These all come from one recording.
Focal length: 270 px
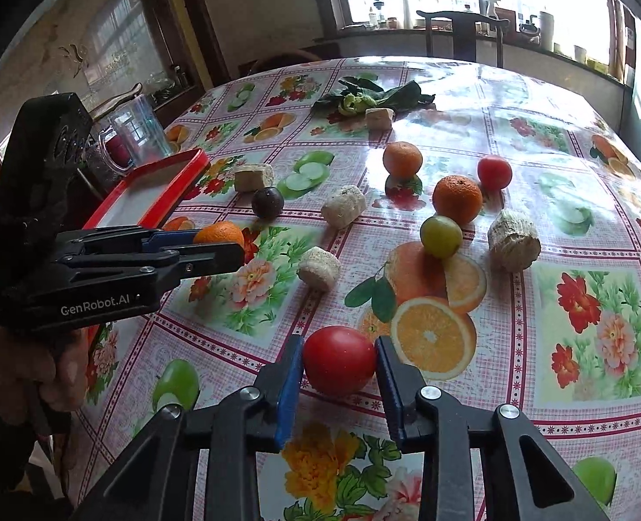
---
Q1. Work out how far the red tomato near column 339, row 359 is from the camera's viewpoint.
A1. Looks like 10.2 cm.

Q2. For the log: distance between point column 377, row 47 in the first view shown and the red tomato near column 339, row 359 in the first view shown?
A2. That's roughly 166.8 cm.

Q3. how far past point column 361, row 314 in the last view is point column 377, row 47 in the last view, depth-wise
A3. Around 100.5 cm deeper.

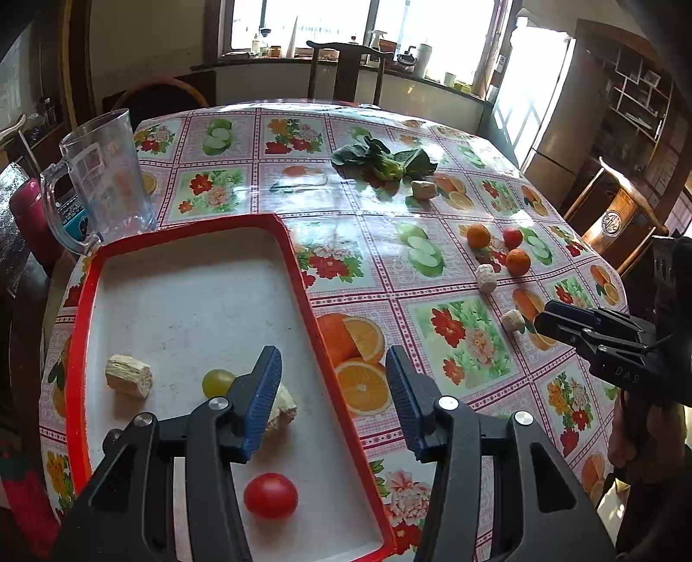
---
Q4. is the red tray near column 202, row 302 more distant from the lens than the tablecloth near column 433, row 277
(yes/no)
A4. No

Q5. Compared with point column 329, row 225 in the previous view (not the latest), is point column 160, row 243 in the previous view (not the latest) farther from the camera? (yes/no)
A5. No

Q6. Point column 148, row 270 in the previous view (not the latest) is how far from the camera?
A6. That's 9.8 cm.

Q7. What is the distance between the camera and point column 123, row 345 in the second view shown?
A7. Roughly 17.3 cm from the viewpoint.

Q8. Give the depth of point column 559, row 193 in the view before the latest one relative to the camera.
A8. 16.3 cm.

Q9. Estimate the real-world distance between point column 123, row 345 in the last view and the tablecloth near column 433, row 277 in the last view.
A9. It comes to 31.1 cm.

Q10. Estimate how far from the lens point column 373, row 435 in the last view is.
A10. Approximately 16.8 cm.

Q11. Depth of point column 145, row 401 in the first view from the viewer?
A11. Close to 13.8 cm.

